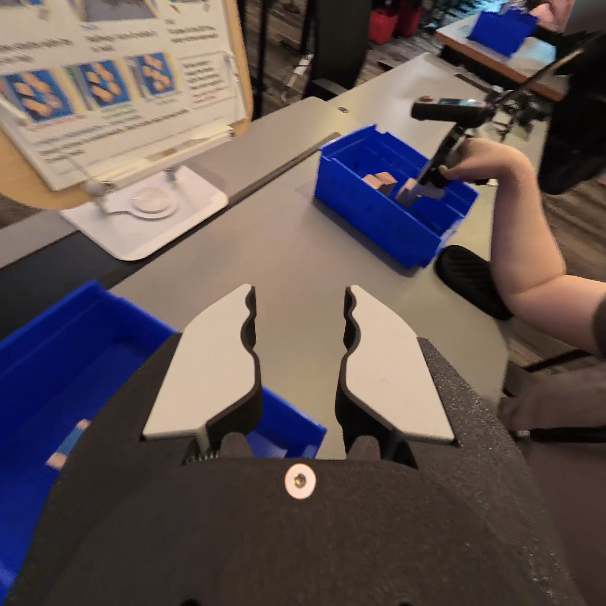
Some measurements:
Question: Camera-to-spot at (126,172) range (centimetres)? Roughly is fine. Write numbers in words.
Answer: Twenty-eight centimetres.

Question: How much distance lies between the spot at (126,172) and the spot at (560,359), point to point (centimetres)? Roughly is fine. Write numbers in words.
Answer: One hundred twenty-three centimetres.

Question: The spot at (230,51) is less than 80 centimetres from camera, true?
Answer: Yep.

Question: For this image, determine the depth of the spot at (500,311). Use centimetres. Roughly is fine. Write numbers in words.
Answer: Fifty centimetres.

